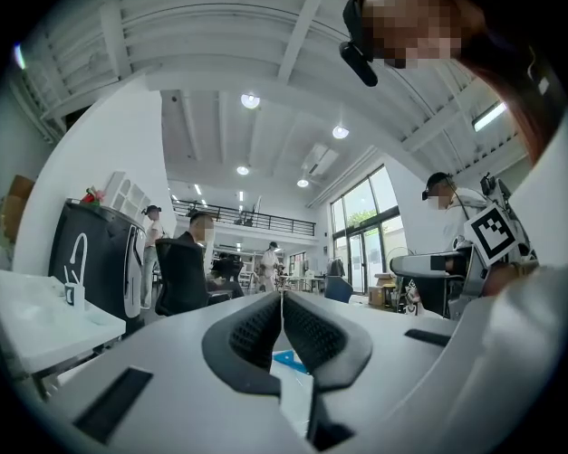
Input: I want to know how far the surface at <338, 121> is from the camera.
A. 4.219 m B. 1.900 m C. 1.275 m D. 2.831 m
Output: C
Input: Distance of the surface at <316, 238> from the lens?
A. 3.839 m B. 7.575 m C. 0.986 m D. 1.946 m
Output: B
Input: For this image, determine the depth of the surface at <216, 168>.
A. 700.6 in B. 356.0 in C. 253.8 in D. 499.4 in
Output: C
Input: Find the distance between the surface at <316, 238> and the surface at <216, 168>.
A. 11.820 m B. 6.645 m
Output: B
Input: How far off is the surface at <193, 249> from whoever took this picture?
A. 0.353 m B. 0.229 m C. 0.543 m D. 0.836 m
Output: D
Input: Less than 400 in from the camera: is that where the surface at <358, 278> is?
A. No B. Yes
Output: B
